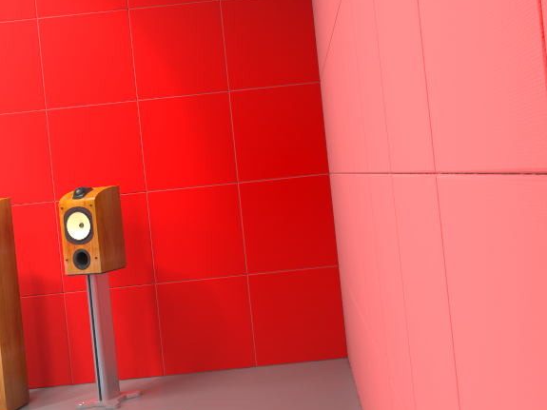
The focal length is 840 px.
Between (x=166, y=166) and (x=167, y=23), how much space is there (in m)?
0.78

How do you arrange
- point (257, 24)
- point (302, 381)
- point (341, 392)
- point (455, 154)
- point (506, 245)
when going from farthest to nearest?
point (257, 24), point (302, 381), point (341, 392), point (455, 154), point (506, 245)

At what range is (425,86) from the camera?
3.49ft

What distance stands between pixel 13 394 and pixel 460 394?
3.53 m

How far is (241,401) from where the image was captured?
3.93 meters

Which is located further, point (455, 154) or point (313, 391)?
point (313, 391)

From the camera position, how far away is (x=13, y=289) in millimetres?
4253

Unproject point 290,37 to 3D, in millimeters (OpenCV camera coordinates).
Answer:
(93, -908, 4534)

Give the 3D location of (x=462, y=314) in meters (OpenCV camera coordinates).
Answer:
(0.22, 0.13, 0.98)

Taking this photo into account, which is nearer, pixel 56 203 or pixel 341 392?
pixel 341 392

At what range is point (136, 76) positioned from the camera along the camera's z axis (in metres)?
4.57

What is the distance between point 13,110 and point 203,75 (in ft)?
3.44

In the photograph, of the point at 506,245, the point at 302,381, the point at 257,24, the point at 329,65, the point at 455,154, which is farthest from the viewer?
the point at 257,24

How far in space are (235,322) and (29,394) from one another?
3.74ft

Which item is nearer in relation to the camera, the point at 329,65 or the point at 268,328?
the point at 329,65

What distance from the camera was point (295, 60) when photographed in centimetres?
454

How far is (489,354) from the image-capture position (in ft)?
2.80

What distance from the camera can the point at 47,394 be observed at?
4.49 metres

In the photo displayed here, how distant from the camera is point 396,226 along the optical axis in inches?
62.0

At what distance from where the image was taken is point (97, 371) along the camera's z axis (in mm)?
4124

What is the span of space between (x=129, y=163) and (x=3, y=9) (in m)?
1.09

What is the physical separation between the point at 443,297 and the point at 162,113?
3617 mm

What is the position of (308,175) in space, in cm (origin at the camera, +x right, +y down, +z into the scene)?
(19, -16, 456)
